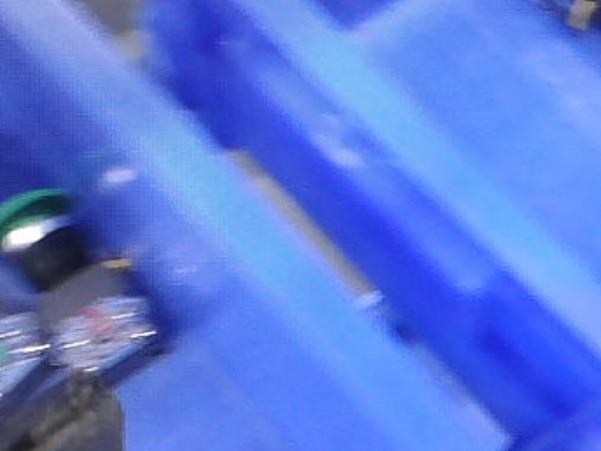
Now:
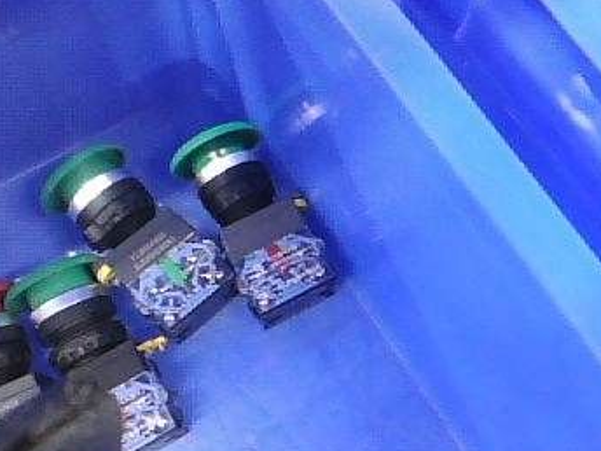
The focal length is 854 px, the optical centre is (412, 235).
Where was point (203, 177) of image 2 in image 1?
[13, 249]
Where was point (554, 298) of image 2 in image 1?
[314, 341]
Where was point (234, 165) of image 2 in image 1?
[49, 232]
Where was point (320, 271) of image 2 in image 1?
[149, 330]
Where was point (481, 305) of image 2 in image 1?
[273, 351]
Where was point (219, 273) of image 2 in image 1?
[38, 345]
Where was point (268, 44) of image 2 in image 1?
[45, 112]
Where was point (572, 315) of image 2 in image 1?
[332, 356]
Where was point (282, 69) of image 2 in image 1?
[64, 134]
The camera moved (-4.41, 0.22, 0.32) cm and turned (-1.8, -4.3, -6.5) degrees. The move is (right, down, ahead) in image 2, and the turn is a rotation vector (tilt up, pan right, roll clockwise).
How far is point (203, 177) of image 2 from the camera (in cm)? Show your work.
Same point in image 1: (13, 249)
Lens distortion: small
Corrected for the turn = (13, 249) rotated by (1.8, 4.3, 6.5) degrees = (91, 182)
Shift in x = 91 - 203 = -112 px
Pixels from centre = 91 - 412 = -321 px
Depth = (focal length * move right - pixels from centre * move ahead) / shift = (854 * (-4.41) - (-321) * 0.32) / (-112) = (-3766.14 - (-102.72)) / (-112) = -3663.42 / (-112) = 32.7 cm
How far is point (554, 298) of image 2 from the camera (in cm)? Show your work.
Same point in image 1: (314, 341)
Lens distortion: small
Corrected for the turn = (314, 341) rotated by (1.8, 4.3, 6.5) degrees = (369, 305)
Shift in x = 369 - 554 = -185 px
Pixels from centre = 369 - 412 = -43 px
Depth = (focal length * move right - pixels from centre * move ahead) / shift = (854 * (-4.41) - (-43) * 0.32) / (-185) = (-3766.14 - (-13.76)) / (-185) = -3752.38 / (-185) = 20.3 cm
